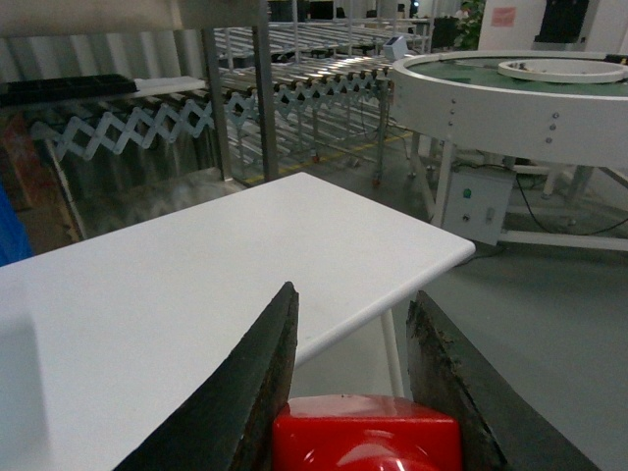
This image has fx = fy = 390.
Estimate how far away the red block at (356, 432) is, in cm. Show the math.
Physical size ≈ 3.2 cm
Edges: (273, 432), (459, 432)
Size in pixels = 459 − 273 = 186 px
Depth = focal length × physical size ÷ size in pixels = 390 × 3.2 ÷ 186 = 6.7 cm
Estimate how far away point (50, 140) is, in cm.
140.0
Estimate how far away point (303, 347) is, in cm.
47.0
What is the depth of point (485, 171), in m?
1.663
